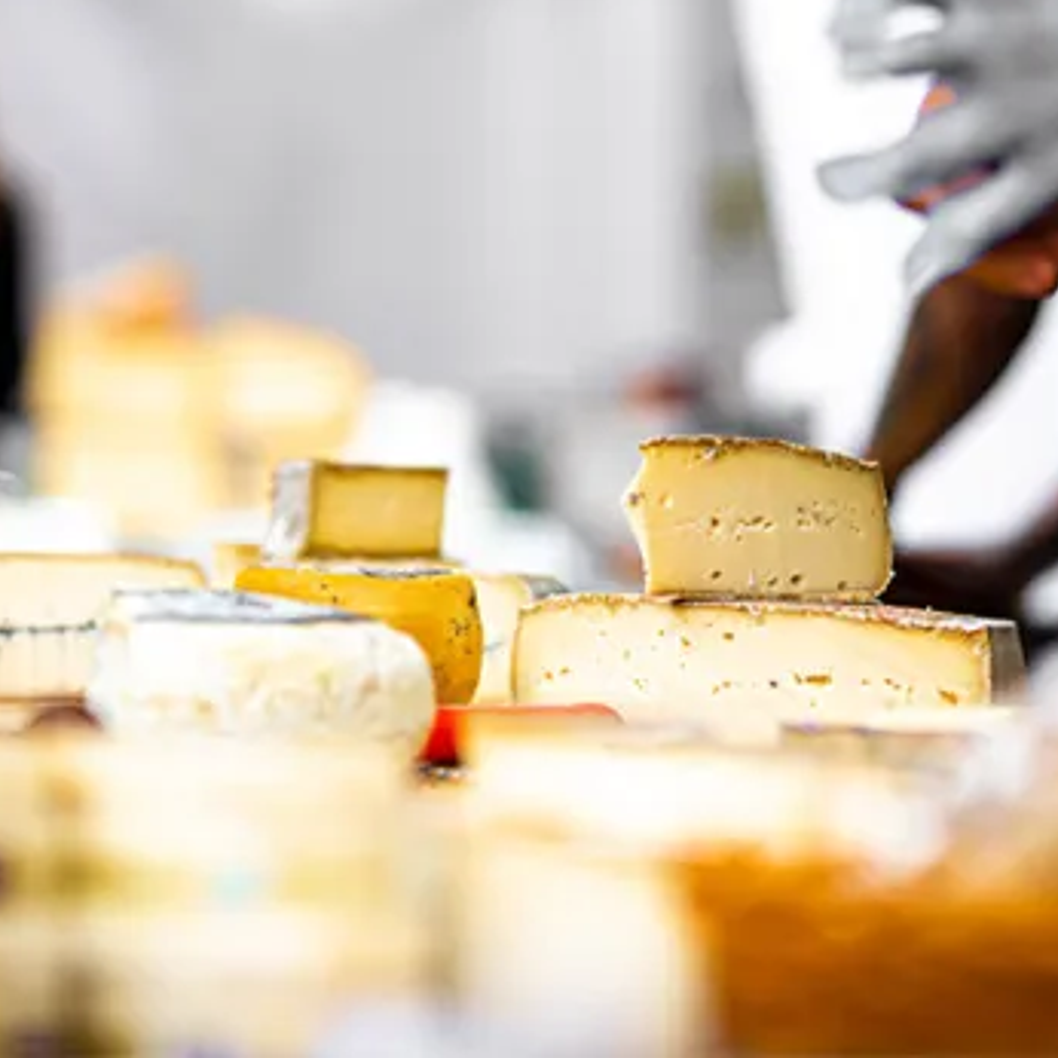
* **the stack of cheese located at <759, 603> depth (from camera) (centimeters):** 146
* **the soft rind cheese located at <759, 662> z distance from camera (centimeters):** 145
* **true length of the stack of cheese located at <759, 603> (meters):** 0.20
